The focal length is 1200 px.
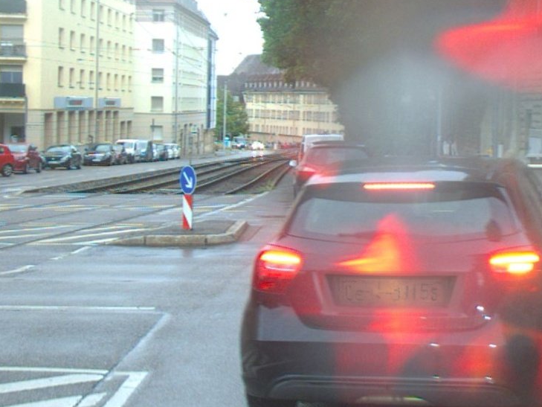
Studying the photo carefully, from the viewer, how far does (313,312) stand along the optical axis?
6.00 metres

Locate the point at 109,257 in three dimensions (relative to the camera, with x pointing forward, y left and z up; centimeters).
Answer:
(1606, 214, -68)

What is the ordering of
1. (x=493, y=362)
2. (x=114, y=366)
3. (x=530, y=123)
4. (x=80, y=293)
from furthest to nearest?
(x=530, y=123) > (x=80, y=293) > (x=114, y=366) > (x=493, y=362)

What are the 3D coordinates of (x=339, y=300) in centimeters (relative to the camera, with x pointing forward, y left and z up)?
(592, -34, -45)

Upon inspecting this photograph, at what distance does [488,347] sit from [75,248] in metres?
12.1

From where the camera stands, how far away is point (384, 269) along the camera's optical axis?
5.80m

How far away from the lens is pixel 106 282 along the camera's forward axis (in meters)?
13.5

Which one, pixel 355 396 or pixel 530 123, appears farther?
pixel 530 123

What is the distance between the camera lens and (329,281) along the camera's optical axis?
595 cm

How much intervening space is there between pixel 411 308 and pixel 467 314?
0.90 ft

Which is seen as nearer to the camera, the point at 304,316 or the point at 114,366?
the point at 304,316

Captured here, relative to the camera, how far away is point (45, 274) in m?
14.0

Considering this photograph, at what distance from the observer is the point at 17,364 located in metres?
8.55

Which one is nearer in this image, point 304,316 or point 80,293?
point 304,316

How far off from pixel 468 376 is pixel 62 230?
50.6 feet

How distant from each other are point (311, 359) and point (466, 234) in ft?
3.20

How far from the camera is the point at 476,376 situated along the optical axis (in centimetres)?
571

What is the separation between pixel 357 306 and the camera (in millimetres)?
5913

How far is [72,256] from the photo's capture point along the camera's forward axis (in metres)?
16.1

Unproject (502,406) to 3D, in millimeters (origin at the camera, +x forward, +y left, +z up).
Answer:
(5704, -1099, -916)

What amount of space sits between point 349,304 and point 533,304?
879mm

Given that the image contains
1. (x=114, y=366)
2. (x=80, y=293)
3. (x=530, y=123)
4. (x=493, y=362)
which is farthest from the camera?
(x=530, y=123)

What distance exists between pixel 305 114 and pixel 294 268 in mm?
747
